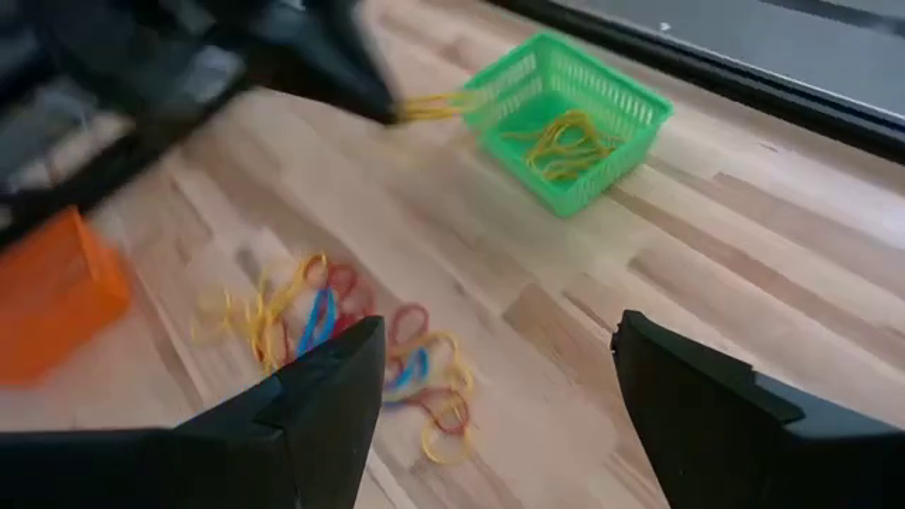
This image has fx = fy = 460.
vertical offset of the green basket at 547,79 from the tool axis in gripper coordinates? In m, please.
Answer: up by 0.059 meters
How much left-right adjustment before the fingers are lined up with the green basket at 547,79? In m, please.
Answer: right by 0.071 meters
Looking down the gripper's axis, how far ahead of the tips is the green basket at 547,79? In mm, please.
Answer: 372 millimeters
